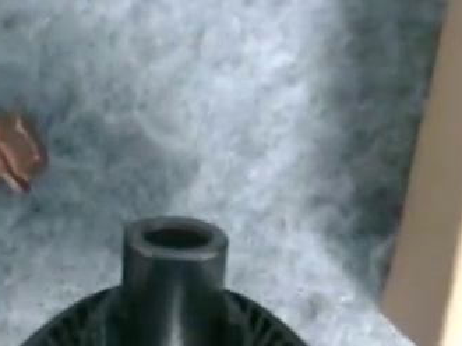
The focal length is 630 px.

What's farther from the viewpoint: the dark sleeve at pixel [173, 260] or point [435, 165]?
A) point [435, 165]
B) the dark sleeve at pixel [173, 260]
A) point [435, 165]

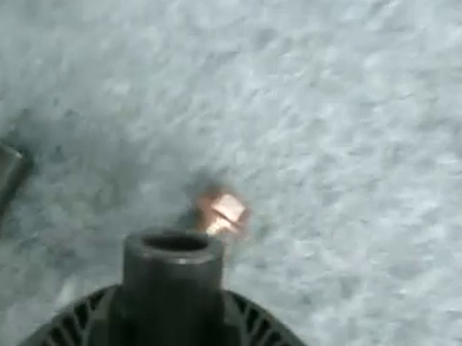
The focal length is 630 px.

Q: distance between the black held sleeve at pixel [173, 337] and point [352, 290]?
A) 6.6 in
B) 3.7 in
B) 3.7 in

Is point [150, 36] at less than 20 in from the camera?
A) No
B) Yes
B) Yes

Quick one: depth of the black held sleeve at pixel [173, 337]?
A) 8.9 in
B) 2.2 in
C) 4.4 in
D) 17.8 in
C) 4.4 in

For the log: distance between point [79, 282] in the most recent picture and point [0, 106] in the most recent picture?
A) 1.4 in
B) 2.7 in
B) 2.7 in

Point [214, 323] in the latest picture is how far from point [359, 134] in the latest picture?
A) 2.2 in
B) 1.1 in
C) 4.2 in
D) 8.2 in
C) 4.2 in

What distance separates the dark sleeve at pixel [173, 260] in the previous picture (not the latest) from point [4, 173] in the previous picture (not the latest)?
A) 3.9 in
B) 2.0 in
B) 2.0 in

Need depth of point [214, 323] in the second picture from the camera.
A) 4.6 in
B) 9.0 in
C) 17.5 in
A) 4.6 in

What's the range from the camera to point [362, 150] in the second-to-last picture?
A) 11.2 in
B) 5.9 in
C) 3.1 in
B) 5.9 in

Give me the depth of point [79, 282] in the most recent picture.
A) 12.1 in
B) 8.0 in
B) 8.0 in

